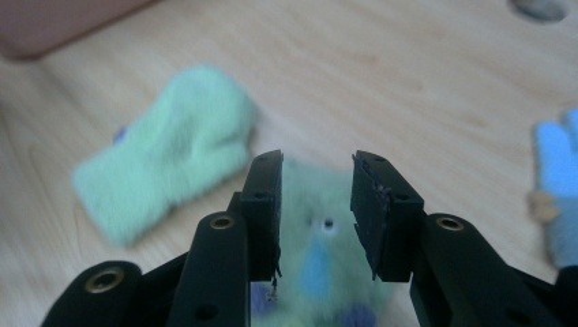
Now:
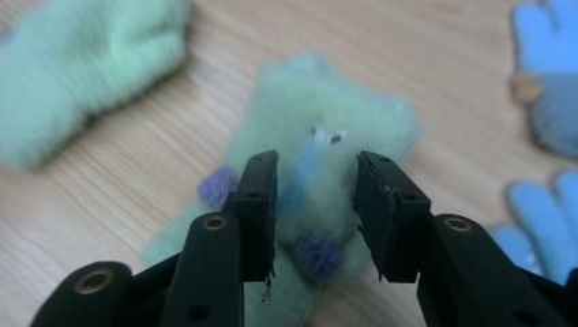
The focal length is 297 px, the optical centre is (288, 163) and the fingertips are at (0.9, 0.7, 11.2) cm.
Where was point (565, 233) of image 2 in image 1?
out of view
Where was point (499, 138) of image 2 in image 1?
[516, 252]
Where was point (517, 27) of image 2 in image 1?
[538, 144]
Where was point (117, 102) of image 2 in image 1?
[194, 196]
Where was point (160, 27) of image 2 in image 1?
[231, 137]
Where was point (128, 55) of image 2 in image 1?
[205, 159]
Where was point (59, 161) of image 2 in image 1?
[146, 241]
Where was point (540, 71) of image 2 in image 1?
[558, 193]
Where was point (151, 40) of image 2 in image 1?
[224, 147]
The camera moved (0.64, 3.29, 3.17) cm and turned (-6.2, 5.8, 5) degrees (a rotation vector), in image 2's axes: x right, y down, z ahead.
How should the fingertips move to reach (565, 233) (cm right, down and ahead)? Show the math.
In image 1: out of view, so can't triangulate
Depth ≈ 11.9 cm
Right of the camera = (x - centre x) · depth / focal length = (565 - 288) · 11.9 / 297 = 11.1 cm
Down from the camera = (y - centre y) · depth / focal length = (233 - 163) · 11.9 / 297 = 2.8 cm
From the fingertips = (right, down, depth) - fingertips = (11.1, 2.8, 11.9) - (0.9, 0.7, 11.2) = (10.2, 2.1, 0.7) cm
Between the fingers? no
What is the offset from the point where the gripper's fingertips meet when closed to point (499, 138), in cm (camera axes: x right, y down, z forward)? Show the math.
In image 1: (516, 252)
Lens distortion: small
With the camera's turn undone = (516, 252) rotated by (6.2, -5.8, -5) degrees = (472, 196)
Disparity in y = 196 - 138 = 58 px
Pixels from centre = 196 - 163 = 33 px
Depth = (focal length · move down - pixels from centre · move ahead) / disparity = (297 · 3.29 - 33 · 3.17) / 58 = (977.13 - 104.61) / 58 = 872.52 / 58 = 15.0 cm
Right of the camera = (x - centre x) · depth / focal length = (499 - 288) · 15.0 / 297 = 10.7 cm
Down from the camera = (y - centre y) · depth / focal length = (138 - 163) · 15.0 / 297 = -1.3 cm
From the fingertips = (right, down, depth) - fingertips = (10.7, -1.3, 15.0) - (0.9, 0.7, 11.2) = (9.8, -2.0, 3.8) cm
Between the fingers? no
